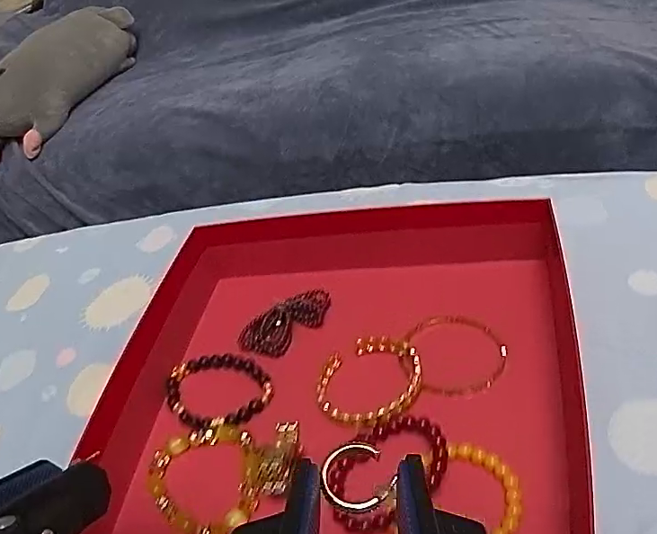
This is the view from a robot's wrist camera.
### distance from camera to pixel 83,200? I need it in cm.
roughly 99.0 cm

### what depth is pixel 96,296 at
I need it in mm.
roughly 449 mm

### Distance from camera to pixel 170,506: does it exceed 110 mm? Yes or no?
yes

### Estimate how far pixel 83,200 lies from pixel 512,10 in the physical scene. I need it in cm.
roughly 86.3 cm

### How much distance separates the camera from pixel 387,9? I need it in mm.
roughly 1028 mm

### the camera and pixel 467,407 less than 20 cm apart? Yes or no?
no

